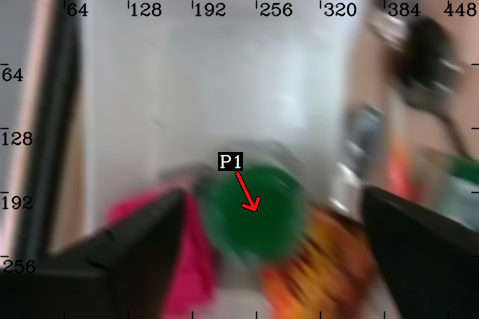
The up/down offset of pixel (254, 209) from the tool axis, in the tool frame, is 0.7in down.
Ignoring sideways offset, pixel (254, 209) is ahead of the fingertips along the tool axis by 0.9in.
